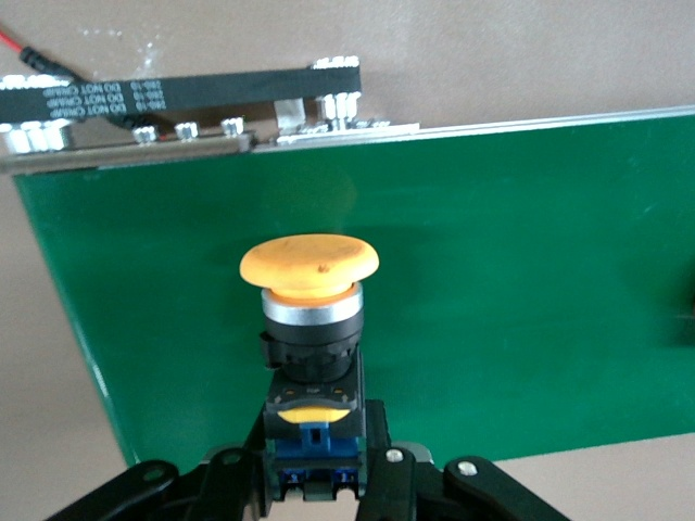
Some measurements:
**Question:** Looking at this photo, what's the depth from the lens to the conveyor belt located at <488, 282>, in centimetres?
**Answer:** ~16.0 cm

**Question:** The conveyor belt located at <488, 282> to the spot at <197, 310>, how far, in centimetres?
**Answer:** ~10.9 cm

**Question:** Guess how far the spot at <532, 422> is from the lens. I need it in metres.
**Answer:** ~0.187 m

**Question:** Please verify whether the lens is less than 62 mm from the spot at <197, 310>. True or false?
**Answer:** False

